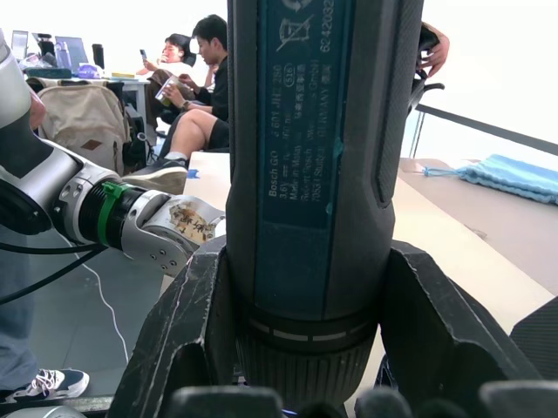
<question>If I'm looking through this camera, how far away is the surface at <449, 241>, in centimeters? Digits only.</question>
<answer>43.0</answer>
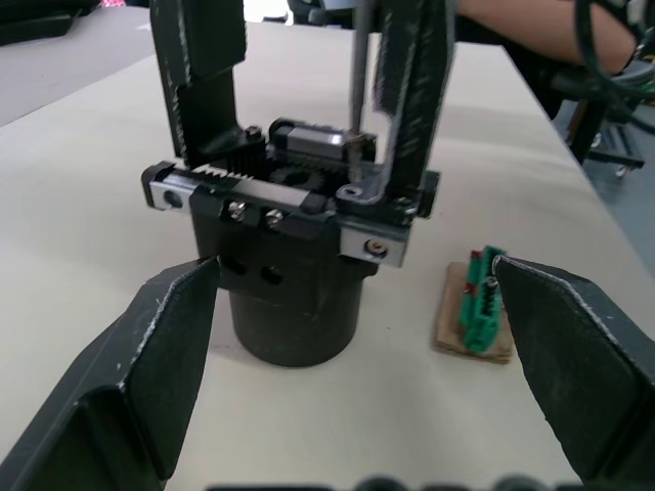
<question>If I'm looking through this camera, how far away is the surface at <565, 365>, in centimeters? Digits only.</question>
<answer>7.2</answer>
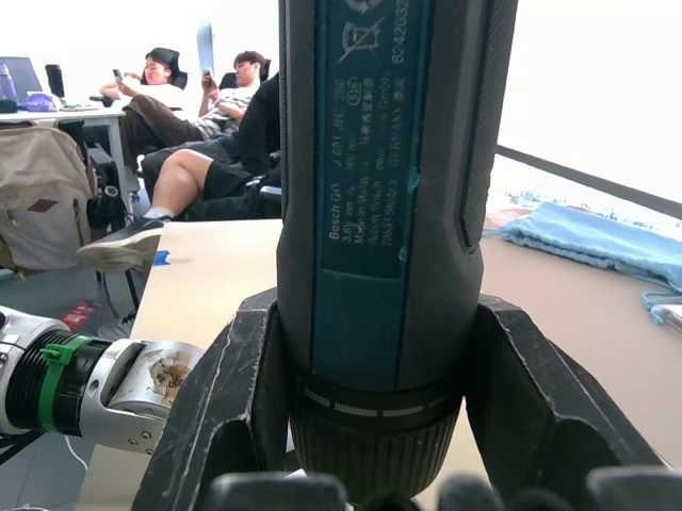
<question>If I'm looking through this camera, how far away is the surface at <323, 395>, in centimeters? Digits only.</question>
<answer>7.6</answer>
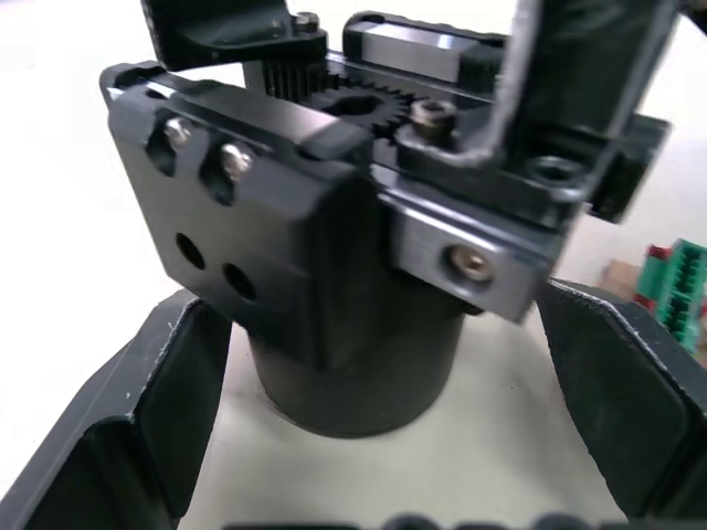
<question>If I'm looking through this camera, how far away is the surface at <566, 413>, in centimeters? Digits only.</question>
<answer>9.4</answer>
